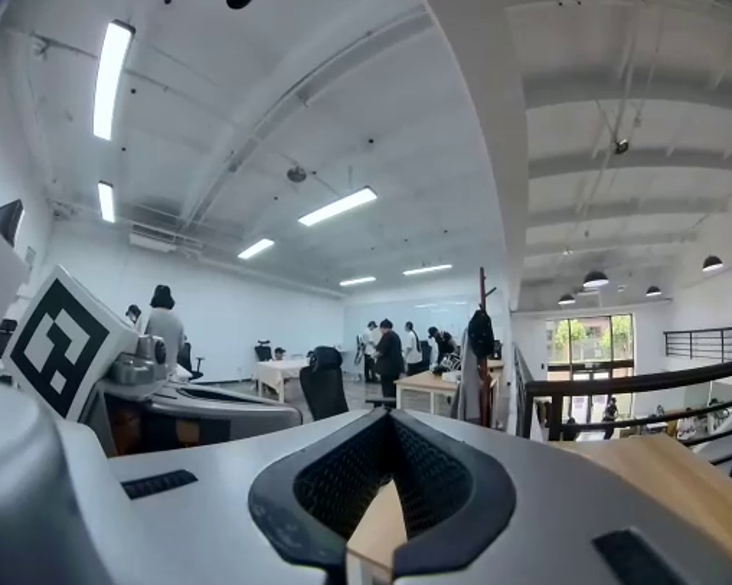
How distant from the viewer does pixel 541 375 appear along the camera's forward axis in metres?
4.620

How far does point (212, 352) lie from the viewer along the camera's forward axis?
4148 millimetres

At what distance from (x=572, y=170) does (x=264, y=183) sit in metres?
4.616

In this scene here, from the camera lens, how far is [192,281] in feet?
13.350

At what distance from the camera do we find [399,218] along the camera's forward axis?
13.356 feet

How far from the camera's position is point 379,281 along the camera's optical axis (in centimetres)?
609.4

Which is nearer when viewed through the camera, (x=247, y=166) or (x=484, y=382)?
(x=484, y=382)

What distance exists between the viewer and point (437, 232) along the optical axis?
451.3 centimetres

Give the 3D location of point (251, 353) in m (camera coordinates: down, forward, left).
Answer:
(1.425, 4.801, 2.746)

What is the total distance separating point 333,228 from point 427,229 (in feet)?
6.549

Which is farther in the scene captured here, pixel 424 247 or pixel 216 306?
pixel 424 247

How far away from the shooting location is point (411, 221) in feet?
13.587

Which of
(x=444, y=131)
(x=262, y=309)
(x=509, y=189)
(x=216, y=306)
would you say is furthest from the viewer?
(x=262, y=309)

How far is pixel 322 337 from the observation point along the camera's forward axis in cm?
614.3

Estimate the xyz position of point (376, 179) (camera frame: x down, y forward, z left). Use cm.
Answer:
(-169.1, 303.9, -13.6)

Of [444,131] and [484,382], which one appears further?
[444,131]

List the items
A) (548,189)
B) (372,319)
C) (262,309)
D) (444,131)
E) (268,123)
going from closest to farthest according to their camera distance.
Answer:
(268,123) → (444,131) → (548,189) → (262,309) → (372,319)

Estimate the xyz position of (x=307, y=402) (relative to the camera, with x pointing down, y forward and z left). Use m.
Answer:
(0.632, 1.159, 0.348)

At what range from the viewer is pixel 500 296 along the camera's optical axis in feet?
16.571

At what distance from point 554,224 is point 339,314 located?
596.0 centimetres

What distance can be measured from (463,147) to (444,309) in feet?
12.710

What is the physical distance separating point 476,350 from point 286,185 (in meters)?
3.404

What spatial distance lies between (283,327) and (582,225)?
739.8 centimetres
